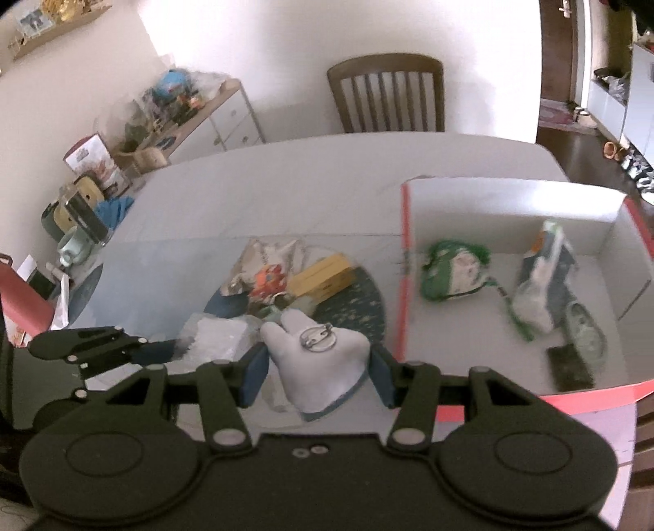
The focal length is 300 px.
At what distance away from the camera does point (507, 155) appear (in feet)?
1.384

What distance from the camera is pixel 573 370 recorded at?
0.210 m

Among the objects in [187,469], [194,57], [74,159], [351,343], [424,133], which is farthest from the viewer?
[194,57]

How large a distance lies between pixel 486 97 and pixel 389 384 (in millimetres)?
1273

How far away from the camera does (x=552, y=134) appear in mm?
1507

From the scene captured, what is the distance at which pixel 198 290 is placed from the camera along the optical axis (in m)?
0.421

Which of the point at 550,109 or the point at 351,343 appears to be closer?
the point at 351,343

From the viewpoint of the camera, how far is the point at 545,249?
0.241 m

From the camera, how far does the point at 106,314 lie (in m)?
0.456

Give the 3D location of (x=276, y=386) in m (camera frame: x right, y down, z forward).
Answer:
(-0.048, 0.102, 0.307)

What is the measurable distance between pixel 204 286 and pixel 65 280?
0.440m

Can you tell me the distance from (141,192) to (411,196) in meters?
0.749

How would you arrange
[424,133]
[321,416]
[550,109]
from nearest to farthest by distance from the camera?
[321,416], [424,133], [550,109]

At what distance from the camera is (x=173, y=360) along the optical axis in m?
0.201

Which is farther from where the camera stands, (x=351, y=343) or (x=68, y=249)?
(x=68, y=249)

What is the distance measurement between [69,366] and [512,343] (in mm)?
371

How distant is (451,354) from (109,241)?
74.9 centimetres

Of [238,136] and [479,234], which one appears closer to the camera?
[479,234]

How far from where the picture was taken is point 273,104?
1141mm

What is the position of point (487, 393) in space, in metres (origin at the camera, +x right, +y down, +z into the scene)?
(0.046, 0.029, 0.073)

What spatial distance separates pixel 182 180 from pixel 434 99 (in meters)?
0.921

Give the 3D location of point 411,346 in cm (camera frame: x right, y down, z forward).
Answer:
(8.8, 5.8, 29.2)

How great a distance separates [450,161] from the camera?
445 millimetres
